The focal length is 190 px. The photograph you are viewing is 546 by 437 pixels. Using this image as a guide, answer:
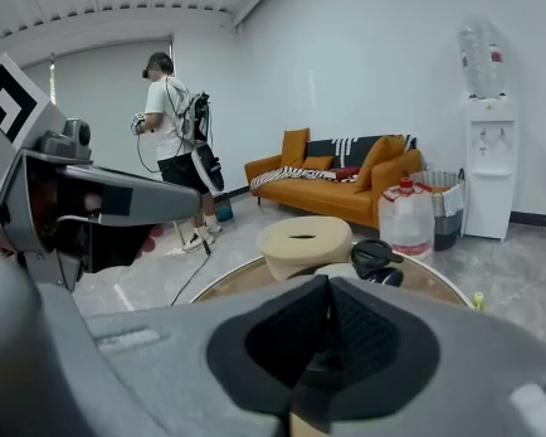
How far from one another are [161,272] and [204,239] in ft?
1.452

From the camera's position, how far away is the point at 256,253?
4.844ft

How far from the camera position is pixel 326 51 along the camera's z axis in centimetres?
134.7

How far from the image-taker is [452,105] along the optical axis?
2.431 feet

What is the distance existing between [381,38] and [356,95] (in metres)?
0.540

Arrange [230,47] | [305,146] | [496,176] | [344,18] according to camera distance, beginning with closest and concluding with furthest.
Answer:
1. [496,176]
2. [344,18]
3. [305,146]
4. [230,47]

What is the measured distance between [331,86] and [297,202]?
119.6 cm

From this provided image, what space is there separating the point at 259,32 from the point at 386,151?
269.1cm

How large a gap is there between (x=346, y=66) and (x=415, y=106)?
761 mm

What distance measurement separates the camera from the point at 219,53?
7.506ft

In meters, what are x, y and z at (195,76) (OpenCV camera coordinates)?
(-1.255, -1.969, 2.306)

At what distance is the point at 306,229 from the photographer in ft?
1.507

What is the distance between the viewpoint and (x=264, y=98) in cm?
245.9

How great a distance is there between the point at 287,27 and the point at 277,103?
0.998 meters

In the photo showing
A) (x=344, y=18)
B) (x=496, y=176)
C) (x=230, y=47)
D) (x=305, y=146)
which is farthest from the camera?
(x=230, y=47)

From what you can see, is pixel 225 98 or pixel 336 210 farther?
pixel 225 98

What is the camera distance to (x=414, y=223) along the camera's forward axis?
0.624 metres

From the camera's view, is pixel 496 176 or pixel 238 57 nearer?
pixel 496 176

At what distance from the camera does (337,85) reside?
1.433 meters

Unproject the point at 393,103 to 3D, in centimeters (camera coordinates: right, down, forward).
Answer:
(91.4, -88.8, 109.8)

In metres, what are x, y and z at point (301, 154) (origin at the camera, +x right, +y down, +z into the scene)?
(0.305, -0.727, 2.056)

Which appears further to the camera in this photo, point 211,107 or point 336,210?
point 211,107

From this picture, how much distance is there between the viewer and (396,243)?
708mm
